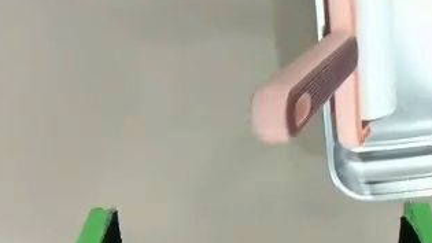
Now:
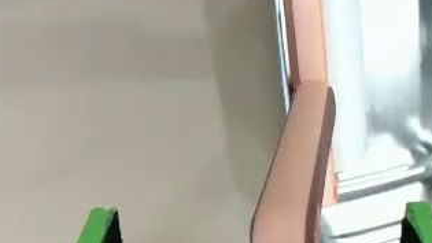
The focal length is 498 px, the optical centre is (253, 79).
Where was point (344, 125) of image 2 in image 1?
[371, 77]
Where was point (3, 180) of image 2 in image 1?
[92, 105]
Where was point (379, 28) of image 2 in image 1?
[416, 5]
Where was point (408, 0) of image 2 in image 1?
out of view
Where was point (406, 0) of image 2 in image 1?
out of view
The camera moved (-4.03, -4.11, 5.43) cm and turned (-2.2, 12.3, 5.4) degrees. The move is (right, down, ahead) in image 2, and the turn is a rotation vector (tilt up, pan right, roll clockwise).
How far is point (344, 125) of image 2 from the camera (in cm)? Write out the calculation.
Same point in image 1: (371, 77)
Lens distortion: small
Corrected for the turn = (371, 77) rotated by (2.2, -12.3, -5.4) degrees = (261, 52)
Shift in x = 261 − 344 = -83 px
Pixels from centre = 261 − 253 = 8 px
Depth = (focal length × move right − pixels from centre × move ahead) / shift = (498 × (-4.03) − 8 × 5.43) / (-83) = (-2006.94 − 43.44) / (-83) = -2050.38 / (-83) = 24.7 cm
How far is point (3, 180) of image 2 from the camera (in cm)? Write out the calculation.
Same point in image 1: (92, 105)
Lens distortion: too large to triangulate
Depth by eye ≈ 27.7 cm
